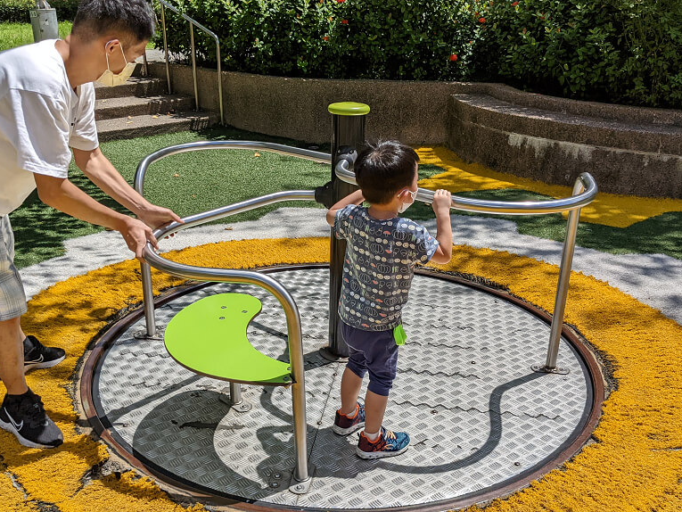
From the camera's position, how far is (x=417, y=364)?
335 cm

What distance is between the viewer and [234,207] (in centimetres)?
295

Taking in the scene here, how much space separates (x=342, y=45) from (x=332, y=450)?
6.37 m

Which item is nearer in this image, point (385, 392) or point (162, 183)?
point (385, 392)

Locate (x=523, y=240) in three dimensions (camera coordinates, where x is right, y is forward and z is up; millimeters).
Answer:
(1375, 5082, 116)

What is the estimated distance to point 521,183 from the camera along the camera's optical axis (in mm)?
6446

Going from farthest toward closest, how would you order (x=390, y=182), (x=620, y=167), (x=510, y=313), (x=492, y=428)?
1. (x=620, y=167)
2. (x=510, y=313)
3. (x=492, y=428)
4. (x=390, y=182)

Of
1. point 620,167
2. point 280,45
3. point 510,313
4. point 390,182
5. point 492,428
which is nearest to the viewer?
point 390,182

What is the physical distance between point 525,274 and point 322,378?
1850 mm

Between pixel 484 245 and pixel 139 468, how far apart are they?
3.16 metres

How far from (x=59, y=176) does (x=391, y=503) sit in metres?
1.64

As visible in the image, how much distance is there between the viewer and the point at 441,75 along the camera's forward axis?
826 centimetres

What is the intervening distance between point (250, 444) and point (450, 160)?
515 cm

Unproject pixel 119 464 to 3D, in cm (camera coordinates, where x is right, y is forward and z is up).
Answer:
(-87, 257, -81)

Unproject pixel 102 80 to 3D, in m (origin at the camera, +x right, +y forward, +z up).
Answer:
(-3.08, 8.62, 2.26)

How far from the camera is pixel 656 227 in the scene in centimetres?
534

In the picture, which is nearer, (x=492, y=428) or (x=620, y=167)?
(x=492, y=428)

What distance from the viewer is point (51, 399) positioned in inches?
118

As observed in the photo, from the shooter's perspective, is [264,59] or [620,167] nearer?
[620,167]

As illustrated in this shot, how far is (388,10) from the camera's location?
8.06m

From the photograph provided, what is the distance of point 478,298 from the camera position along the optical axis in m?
4.10

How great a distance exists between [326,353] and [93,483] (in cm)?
135

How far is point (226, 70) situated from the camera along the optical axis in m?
8.70
